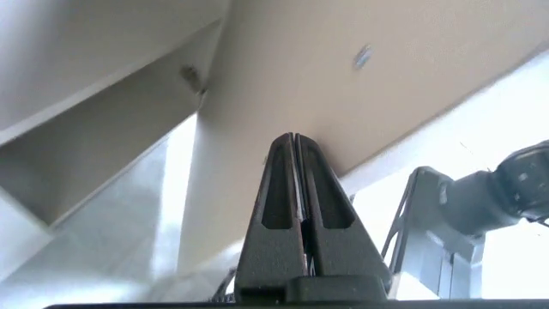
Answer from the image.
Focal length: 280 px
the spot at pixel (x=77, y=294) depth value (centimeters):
56
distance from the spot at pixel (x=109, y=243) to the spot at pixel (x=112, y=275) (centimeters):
7
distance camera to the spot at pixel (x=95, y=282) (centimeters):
58
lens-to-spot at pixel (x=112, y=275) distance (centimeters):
60
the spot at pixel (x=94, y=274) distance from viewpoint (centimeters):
58
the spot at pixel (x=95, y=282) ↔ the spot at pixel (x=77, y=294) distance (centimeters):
3
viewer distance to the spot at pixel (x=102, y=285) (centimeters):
59
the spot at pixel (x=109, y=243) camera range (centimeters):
61
